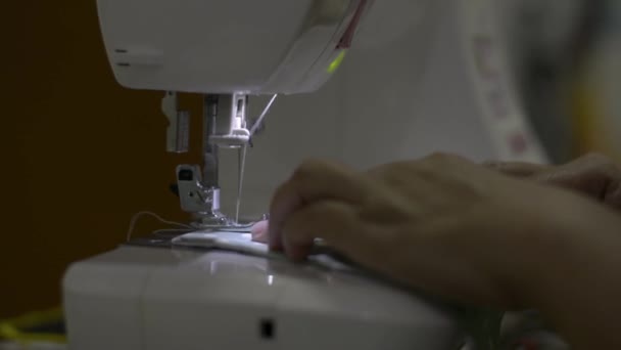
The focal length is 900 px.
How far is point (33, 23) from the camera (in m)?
0.480
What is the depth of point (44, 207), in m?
0.490
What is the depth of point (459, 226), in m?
0.247
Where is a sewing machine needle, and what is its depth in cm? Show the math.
Position in the image: (240, 179)
Edges: (237, 224), (242, 145)
Apparent span = sqrt((242 - 237)^2 + (224 - 145)^2) = 79 px
True span: about 3.3 cm
Depth = focal length * true span / apparent span = 900 * 3.3 / 79 = 37.6 cm
